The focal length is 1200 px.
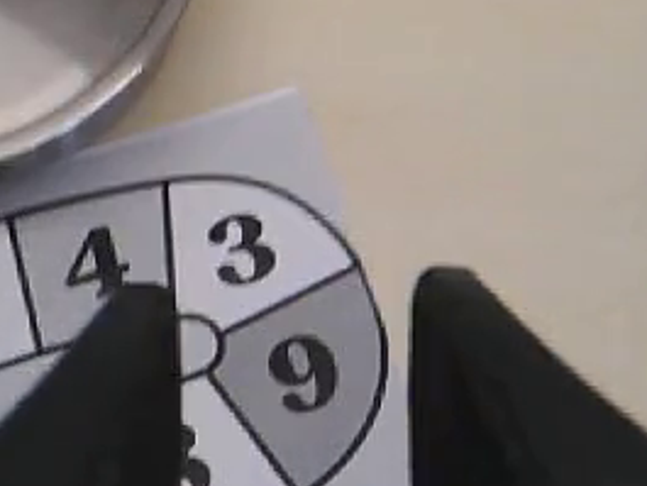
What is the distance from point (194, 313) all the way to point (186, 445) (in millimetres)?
39

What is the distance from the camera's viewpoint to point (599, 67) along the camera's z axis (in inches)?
15.83

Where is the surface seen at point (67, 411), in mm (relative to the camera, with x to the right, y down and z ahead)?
(-19, 12, 90)

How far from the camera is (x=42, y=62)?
15.64 inches

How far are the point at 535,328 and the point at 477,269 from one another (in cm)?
2.4

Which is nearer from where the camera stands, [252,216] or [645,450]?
[645,450]

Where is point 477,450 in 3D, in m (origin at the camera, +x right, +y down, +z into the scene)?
(0.011, 0.015, 0.093)

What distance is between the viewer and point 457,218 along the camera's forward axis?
1.253 ft

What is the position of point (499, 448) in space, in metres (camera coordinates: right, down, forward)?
(0.012, 0.014, 0.086)

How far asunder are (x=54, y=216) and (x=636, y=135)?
0.188m

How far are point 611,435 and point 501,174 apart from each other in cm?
30.4

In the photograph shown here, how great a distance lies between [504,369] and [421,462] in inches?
0.92

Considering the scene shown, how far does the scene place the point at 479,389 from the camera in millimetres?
93

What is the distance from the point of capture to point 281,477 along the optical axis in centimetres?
35.4

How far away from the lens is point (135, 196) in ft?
1.253

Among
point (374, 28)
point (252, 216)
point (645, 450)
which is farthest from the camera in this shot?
point (374, 28)

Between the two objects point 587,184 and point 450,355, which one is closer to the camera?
point 450,355

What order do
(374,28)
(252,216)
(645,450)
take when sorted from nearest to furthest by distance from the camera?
(645,450) < (252,216) < (374,28)

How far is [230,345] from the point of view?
36.6 cm

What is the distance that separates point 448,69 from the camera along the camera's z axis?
0.401 metres

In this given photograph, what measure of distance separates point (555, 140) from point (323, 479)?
0.130m

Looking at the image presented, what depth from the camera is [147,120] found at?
39.1 centimetres

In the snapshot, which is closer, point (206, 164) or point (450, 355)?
point (450, 355)
